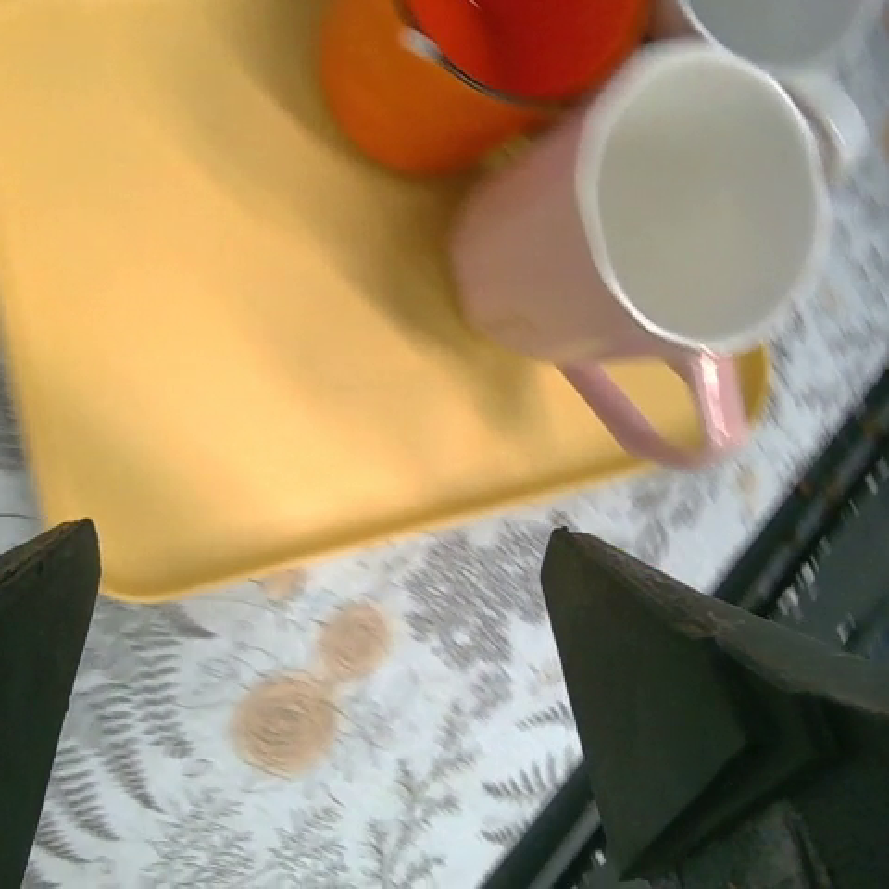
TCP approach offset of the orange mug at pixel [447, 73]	14.6 centimeters
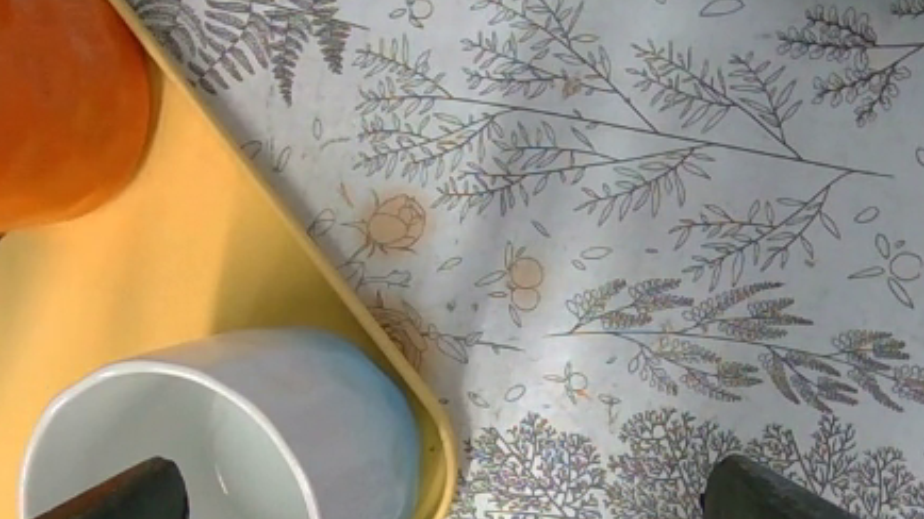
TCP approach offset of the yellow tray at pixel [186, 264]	14.3 centimeters
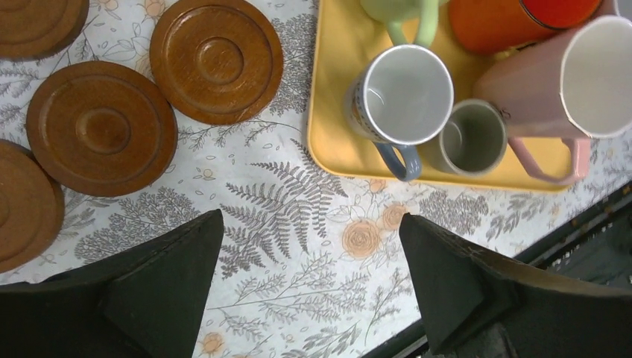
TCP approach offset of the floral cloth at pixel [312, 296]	3.6 centimeters
